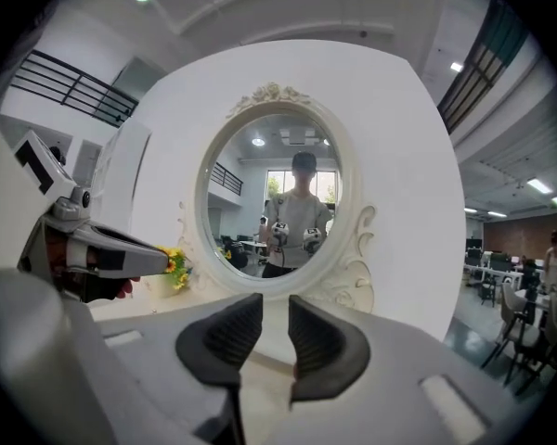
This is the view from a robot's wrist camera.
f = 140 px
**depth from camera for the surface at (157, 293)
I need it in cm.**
31.7 centimeters

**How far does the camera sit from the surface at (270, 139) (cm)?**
42.4 centimeters

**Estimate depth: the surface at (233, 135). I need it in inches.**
17.9 inches

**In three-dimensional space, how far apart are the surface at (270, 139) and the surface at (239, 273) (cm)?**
44.1 centimeters

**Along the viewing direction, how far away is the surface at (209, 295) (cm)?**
39.9 centimeters

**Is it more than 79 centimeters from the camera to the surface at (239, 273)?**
no

